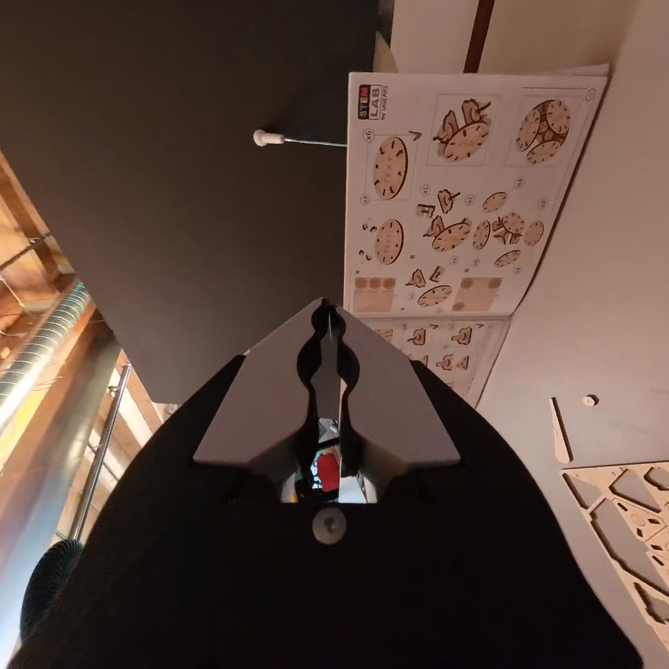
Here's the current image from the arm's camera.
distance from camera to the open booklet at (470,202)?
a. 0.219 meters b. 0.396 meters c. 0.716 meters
a
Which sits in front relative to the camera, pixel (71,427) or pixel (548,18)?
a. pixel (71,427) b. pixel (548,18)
b
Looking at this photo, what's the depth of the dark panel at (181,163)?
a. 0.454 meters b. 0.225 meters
b
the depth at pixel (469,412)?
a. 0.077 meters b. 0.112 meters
a
